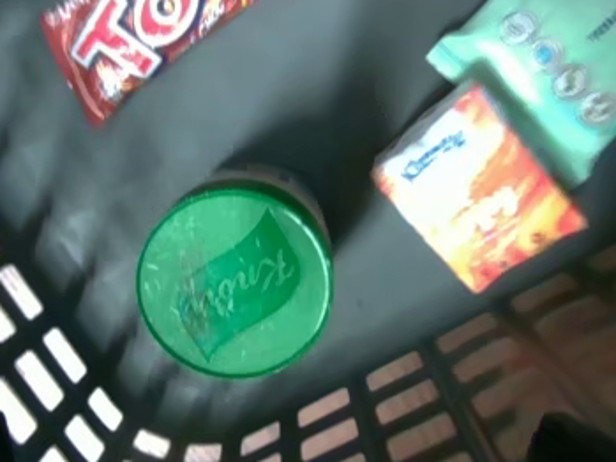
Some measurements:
1. How much is the width of the packet near (459, 175), in meters?
Measured across, the packet near (459, 175) comes to 0.052 metres.
2. In this picture, how far from the camera is the packet near (459, 175), in meters?
The packet near (459, 175) sits 0.227 metres from the camera.
